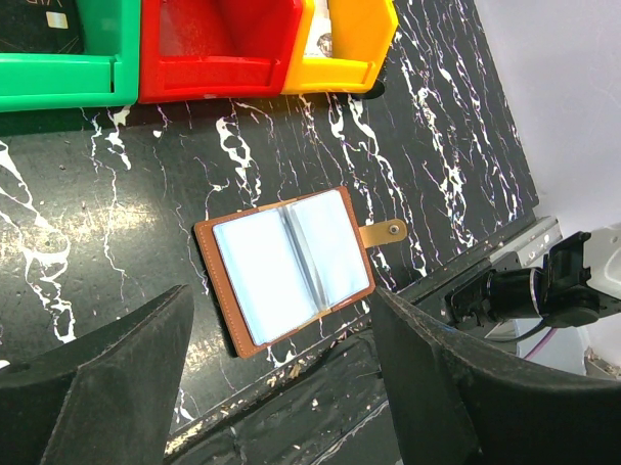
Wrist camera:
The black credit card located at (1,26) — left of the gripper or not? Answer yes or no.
yes
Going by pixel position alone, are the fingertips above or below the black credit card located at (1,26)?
below
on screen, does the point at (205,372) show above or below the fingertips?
below
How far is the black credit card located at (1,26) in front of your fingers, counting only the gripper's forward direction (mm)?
162mm
